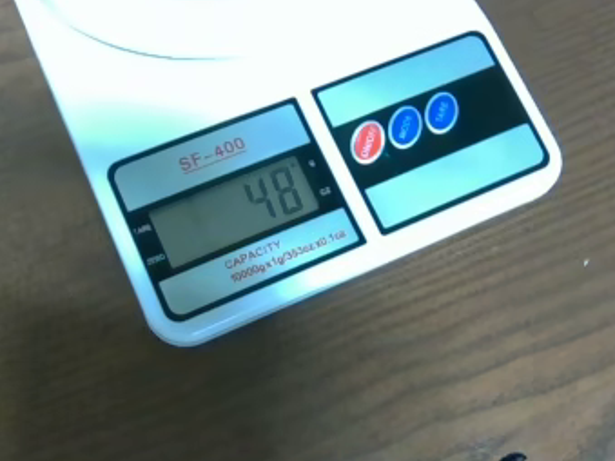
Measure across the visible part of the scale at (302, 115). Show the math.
Actual size ≈ 15.1 cm
Edge pixels: (84, 166), (474, 2)
Apparent size = √((474 − 84)² + (166 − 2)²) = 423 px
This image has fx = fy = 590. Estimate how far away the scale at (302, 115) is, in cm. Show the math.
Distance = focal length × actual size / apparent size = 590 × 15.1 / 423 = 21.1 cm
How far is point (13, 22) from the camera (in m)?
0.230
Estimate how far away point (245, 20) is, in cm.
19.6
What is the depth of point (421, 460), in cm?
18.5
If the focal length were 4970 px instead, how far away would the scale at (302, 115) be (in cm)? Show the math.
Distance = focal length × actual size / apparent size = 4970 × 15.1 / 423 = 177.4 cm
